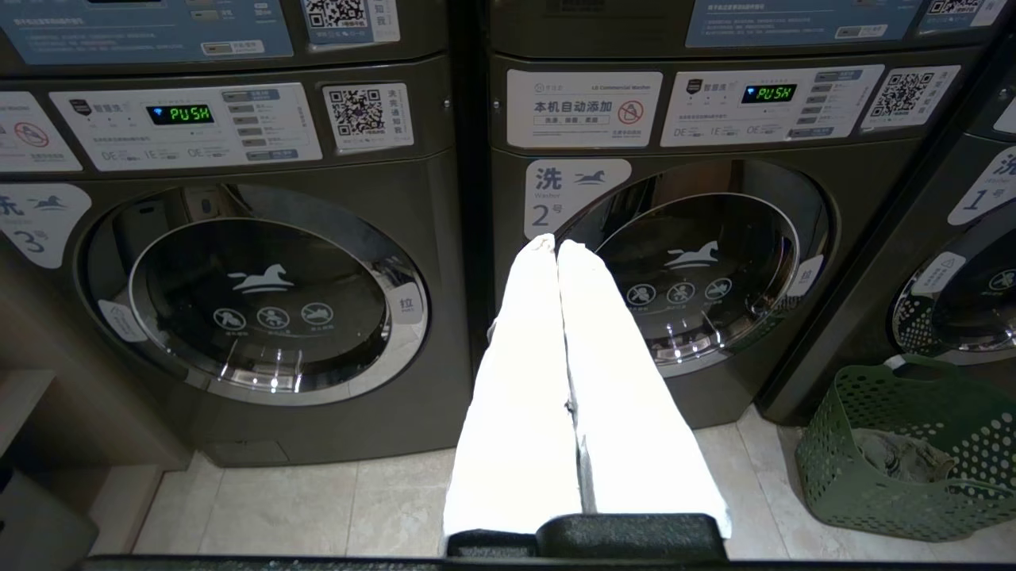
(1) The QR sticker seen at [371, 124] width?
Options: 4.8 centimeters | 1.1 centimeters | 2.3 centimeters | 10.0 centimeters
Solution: 10.0 centimeters
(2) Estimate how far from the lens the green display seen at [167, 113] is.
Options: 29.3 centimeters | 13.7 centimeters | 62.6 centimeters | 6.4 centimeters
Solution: 62.6 centimeters
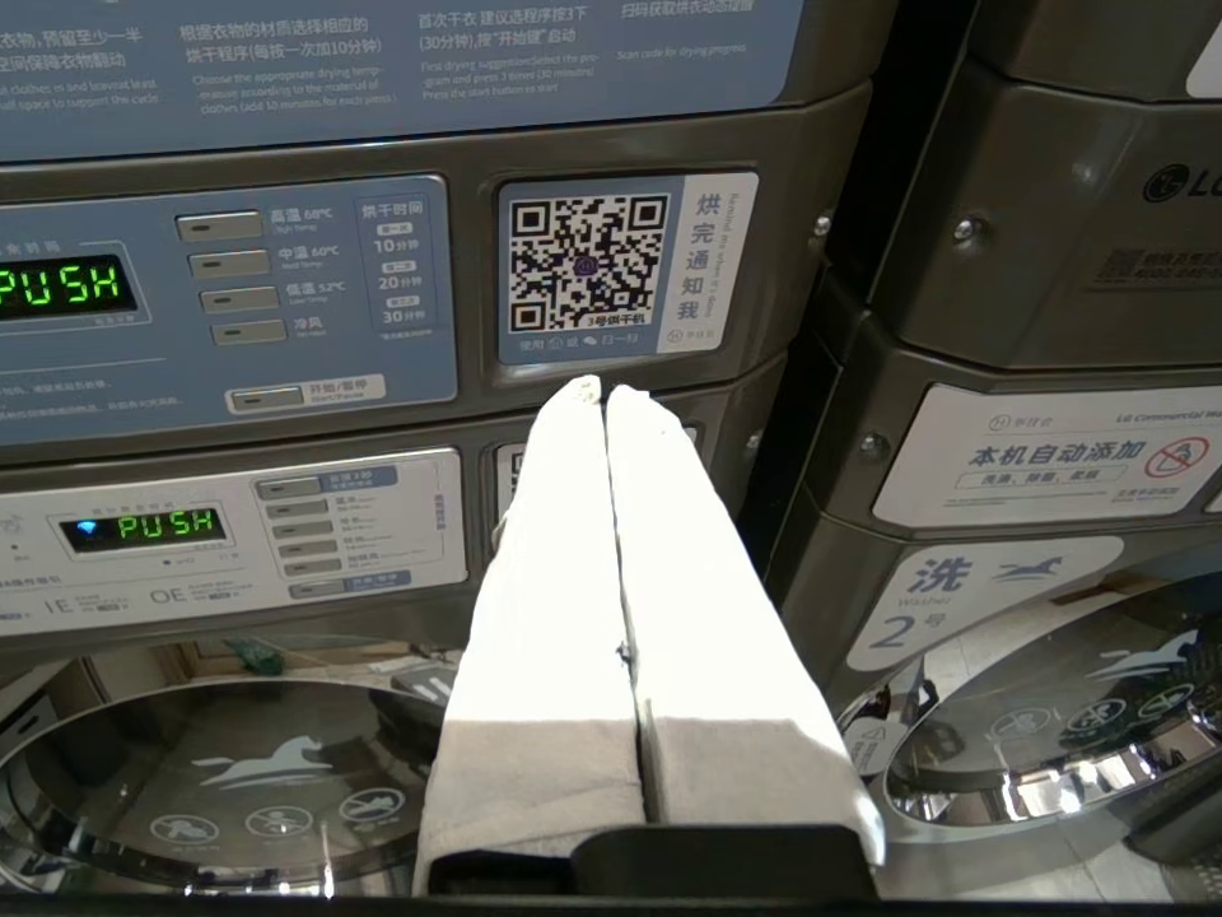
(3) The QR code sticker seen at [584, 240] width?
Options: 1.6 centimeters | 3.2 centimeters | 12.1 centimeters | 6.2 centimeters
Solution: 6.2 centimeters
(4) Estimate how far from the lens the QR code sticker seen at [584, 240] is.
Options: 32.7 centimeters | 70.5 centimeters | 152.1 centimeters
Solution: 32.7 centimeters
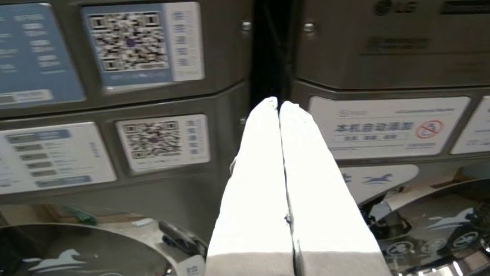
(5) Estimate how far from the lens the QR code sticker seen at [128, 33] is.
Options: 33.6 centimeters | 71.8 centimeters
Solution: 33.6 centimeters
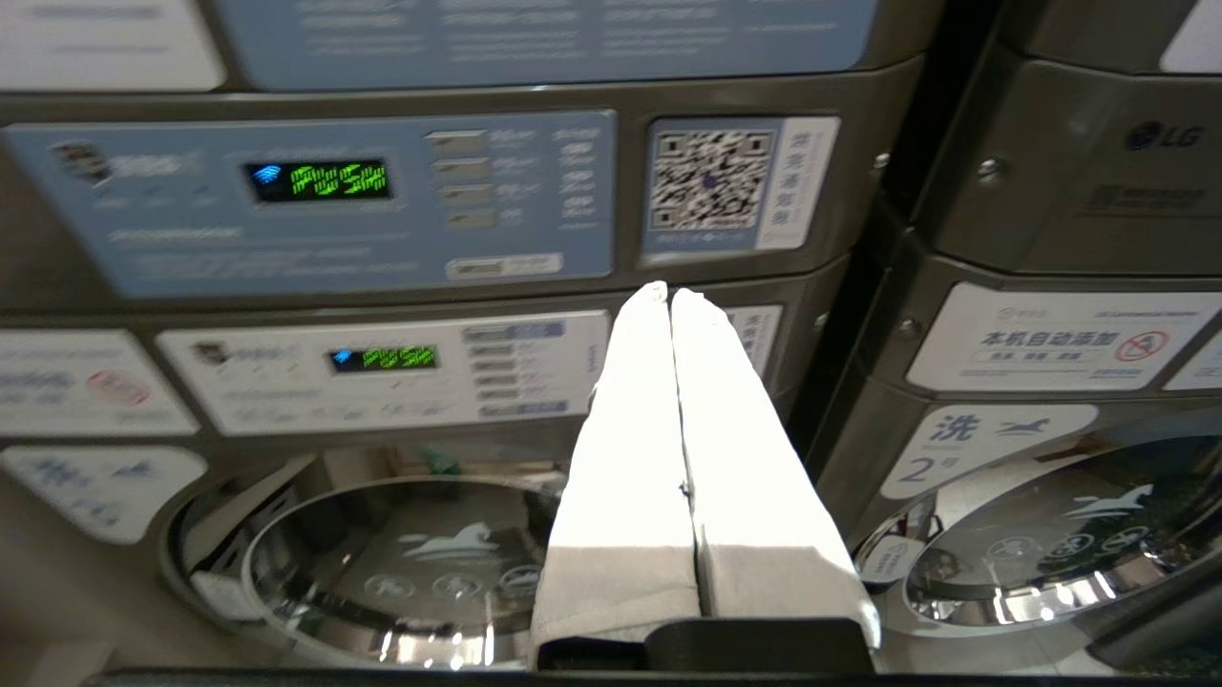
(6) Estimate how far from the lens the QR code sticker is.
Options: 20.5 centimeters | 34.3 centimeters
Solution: 34.3 centimeters
